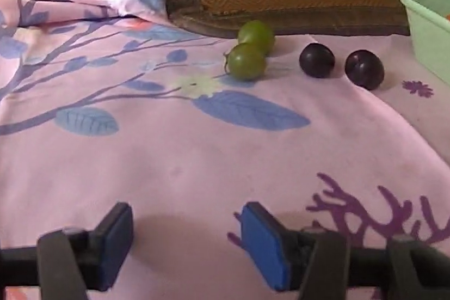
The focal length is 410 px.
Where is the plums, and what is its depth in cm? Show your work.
Location: (316, 60)
Edges: (299, 54), (334, 67)
Size in the image = sqrt((334 - 299)^2 + (67 - 54)^2) = 37 px
Real size ≈ 2.7 cm
Distance = focal length * real size / size in the image = 410 * 2.7 / 37 = 29.9 cm
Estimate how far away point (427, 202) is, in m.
0.174
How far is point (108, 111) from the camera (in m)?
0.245
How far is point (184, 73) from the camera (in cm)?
28.9
